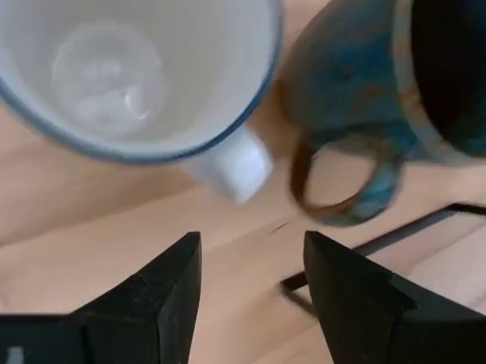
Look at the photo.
Trimming the picture from its right side, which would disappear sooner: the dark mug at x=436, y=87 or the white mug at x=135, y=77?
the dark mug
Suppose the picture is rotated 360 degrees. Which side of the gripper would the dark mug at x=436, y=87 then be on, right or left?
right
Where would you grab the white mug at x=135, y=77, its left or right side, to pull it in toward the middle of the image?
right
